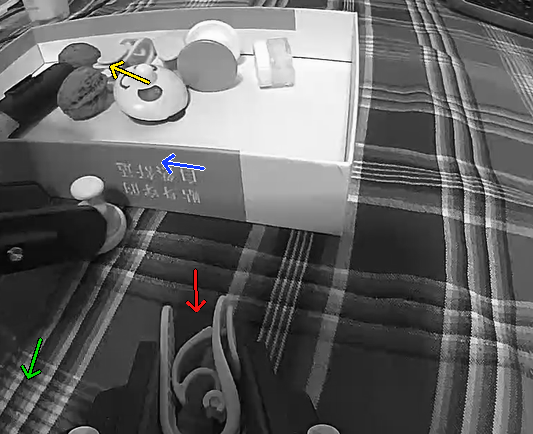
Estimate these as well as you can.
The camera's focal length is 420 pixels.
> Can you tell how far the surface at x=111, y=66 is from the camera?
0.233 meters
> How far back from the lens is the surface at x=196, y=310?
0.140 meters
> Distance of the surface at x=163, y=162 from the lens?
0.151 meters
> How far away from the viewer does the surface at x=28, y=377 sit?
0.122 meters
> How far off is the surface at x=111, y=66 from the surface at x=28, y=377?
0.186 meters
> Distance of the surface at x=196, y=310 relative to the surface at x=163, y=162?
0.055 meters
